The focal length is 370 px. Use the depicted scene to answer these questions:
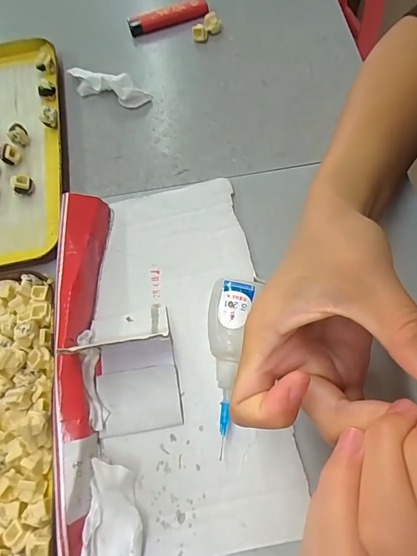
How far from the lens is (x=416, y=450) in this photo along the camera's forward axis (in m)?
0.106

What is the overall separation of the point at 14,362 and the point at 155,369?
3.41 inches

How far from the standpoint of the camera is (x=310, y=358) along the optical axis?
169 millimetres

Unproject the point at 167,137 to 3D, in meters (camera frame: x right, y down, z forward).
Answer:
(-0.035, -0.120, 0.313)

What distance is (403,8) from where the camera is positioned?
1.257 meters

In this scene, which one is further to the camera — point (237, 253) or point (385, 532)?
point (237, 253)

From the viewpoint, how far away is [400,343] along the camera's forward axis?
0.427ft

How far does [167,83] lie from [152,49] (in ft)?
0.153

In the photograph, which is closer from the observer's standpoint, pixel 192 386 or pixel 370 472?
pixel 370 472

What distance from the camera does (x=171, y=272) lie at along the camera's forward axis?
265 mm

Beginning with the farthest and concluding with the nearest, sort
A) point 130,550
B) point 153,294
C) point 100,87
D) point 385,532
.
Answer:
point 100,87 → point 153,294 → point 130,550 → point 385,532

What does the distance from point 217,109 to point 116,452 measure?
278 mm

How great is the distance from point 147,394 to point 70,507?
0.070 meters

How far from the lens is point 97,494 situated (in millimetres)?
209

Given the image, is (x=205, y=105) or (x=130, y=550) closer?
(x=130, y=550)

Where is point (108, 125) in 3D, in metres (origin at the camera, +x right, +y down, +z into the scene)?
(-0.087, -0.134, 0.323)

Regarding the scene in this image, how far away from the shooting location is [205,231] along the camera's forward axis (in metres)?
0.274

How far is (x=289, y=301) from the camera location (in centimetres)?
16.5

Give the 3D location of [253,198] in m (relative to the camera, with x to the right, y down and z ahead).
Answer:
(0.035, -0.061, 0.284)

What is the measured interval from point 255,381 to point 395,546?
0.253 feet

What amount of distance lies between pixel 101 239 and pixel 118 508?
0.173m

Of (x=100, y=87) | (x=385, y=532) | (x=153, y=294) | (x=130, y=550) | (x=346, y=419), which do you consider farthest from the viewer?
(x=100, y=87)

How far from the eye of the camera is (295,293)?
0.544ft
